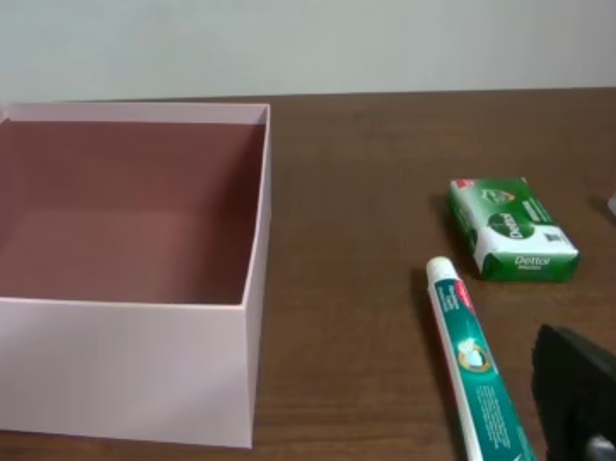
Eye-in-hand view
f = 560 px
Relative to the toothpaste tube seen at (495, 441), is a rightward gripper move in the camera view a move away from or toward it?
toward

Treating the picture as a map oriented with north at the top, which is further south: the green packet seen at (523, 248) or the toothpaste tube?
the toothpaste tube

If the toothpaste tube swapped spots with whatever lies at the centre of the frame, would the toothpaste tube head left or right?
left

